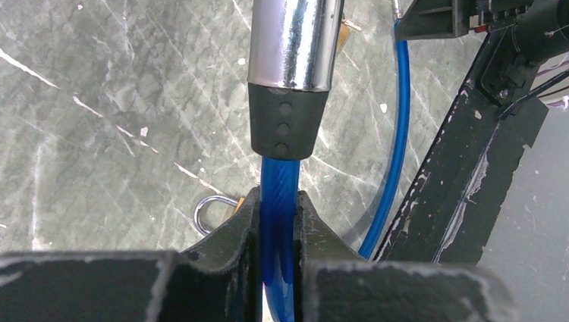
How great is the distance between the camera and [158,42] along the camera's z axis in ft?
0.99

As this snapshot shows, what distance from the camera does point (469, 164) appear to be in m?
0.38

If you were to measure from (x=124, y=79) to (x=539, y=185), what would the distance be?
1.605 feet

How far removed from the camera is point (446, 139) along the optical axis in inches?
14.72

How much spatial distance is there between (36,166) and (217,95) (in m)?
0.16

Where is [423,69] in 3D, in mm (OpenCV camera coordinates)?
(164, -108, 376)

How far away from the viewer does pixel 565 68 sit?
0.42m

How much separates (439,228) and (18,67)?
0.43 meters

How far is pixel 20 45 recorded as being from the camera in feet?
0.90

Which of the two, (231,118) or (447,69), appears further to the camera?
(447,69)

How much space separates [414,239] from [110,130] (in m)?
0.32

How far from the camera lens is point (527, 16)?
1.249ft

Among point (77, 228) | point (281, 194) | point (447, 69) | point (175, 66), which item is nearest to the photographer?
point (281, 194)

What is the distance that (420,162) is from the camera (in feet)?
1.19

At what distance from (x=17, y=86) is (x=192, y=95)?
137 mm

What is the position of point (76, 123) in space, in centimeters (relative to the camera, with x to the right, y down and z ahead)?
(-17.5, -3.1, 28.0)

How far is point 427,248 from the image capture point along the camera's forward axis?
353 millimetres

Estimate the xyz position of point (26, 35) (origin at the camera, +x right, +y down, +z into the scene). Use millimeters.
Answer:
(-214, -104, 277)

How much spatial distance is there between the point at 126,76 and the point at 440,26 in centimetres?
28.7

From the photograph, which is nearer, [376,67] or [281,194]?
[281,194]

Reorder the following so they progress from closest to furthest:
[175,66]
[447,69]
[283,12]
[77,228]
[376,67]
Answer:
[283,12] < [77,228] < [175,66] < [376,67] < [447,69]

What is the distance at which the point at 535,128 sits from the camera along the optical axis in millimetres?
408

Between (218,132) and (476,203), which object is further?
(476,203)
